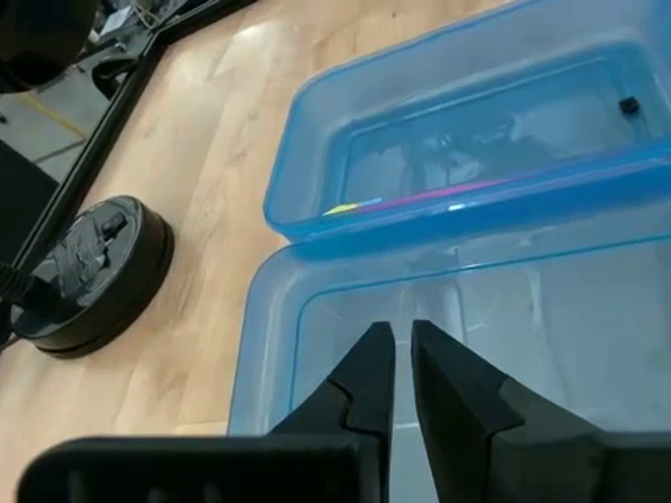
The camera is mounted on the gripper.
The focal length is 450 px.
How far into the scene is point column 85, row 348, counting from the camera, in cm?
That's 31.8 cm.
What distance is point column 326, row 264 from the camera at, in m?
It's about 0.258 m away.
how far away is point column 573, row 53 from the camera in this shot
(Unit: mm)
Somewhere near 262 mm.
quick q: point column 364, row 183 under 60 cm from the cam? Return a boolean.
True
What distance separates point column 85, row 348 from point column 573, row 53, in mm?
They're about 369 mm apart.
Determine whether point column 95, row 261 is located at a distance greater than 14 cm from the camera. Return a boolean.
True
